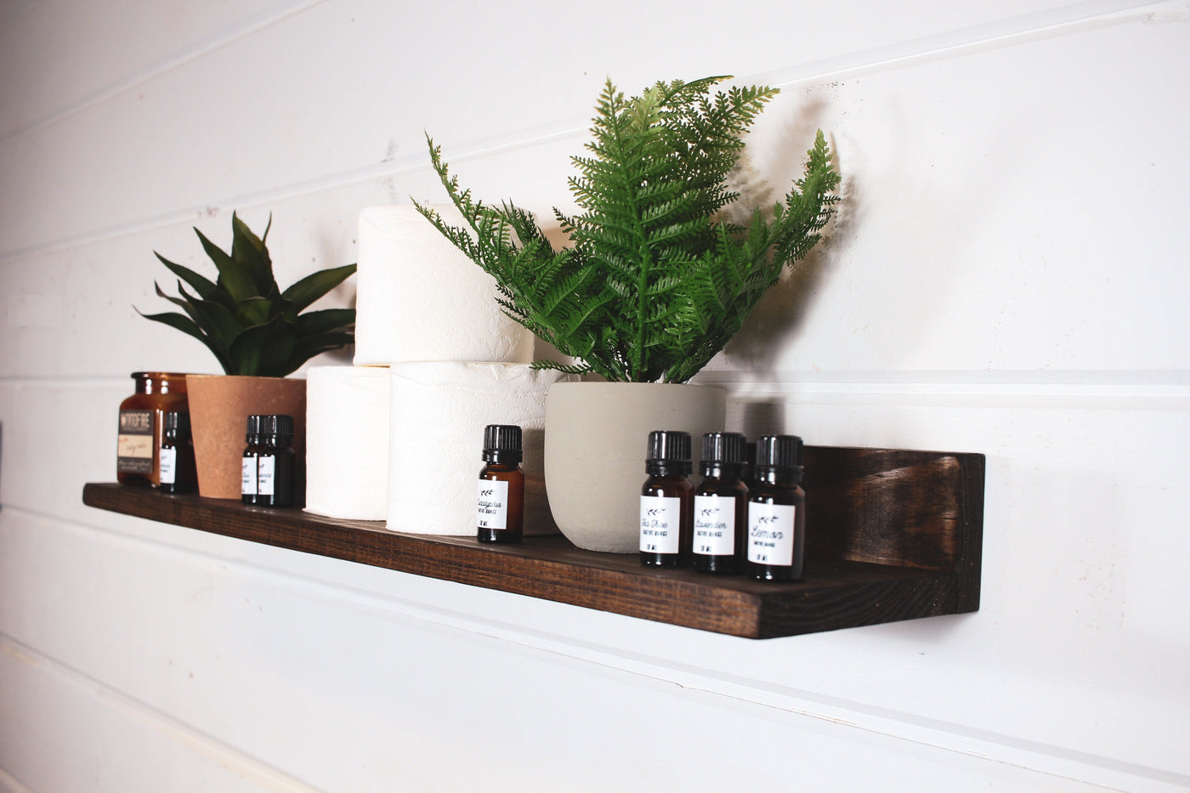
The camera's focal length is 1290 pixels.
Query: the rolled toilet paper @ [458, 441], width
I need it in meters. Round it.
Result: 0.12
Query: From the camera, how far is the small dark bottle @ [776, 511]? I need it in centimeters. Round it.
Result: 62
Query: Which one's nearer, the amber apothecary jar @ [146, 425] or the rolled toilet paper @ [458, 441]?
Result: rolled toilet paper
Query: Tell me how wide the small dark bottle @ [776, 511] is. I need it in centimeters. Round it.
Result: 3
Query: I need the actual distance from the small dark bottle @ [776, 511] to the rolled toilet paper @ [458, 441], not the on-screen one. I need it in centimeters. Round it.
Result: 23
